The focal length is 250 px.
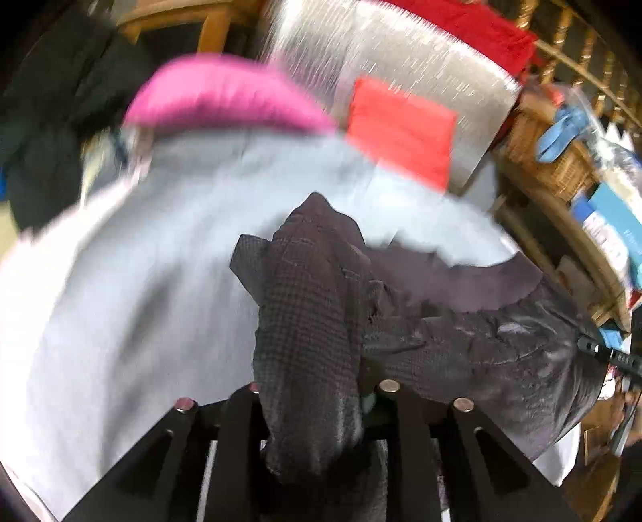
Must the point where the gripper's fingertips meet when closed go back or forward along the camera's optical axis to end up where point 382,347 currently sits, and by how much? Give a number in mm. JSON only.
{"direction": "forward", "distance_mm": 72}

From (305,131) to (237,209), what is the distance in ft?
0.834

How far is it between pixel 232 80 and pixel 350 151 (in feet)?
1.135

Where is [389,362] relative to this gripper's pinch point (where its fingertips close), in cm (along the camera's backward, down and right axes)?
(-6.3, 3.8, 5.9)

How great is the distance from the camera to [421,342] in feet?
0.704

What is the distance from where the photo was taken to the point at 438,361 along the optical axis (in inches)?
8.09

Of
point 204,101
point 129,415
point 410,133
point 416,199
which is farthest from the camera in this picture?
point 410,133

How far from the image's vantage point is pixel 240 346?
0.223 meters

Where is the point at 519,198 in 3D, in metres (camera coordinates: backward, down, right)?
(-0.873, -0.383, 0.984)

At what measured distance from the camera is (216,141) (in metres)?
0.415

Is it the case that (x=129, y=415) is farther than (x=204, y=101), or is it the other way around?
(x=204, y=101)

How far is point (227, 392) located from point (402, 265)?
0.797 ft

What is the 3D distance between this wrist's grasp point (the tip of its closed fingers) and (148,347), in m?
0.177

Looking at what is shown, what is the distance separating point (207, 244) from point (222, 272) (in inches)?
2.04

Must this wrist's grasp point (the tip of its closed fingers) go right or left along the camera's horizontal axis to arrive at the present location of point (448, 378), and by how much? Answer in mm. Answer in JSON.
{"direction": "right", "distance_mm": 123}

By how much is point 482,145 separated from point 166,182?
3.693ft

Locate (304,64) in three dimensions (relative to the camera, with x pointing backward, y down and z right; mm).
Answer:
(-649, -767, -57)

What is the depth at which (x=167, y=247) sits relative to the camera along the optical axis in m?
0.268

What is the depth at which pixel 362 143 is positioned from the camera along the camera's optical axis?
681 mm

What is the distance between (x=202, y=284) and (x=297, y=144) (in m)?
0.379

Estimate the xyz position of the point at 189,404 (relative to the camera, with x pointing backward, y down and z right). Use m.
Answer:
(-0.068, 0.044, -0.045)

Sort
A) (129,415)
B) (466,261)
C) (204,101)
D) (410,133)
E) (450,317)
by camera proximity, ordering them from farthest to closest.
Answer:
(410,133), (466,261), (204,101), (450,317), (129,415)

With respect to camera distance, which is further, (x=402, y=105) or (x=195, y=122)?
(x=402, y=105)

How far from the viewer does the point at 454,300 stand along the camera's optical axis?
0.275m

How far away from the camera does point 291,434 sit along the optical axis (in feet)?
0.208

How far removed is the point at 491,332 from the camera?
0.838 ft

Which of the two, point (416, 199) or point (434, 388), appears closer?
point (434, 388)
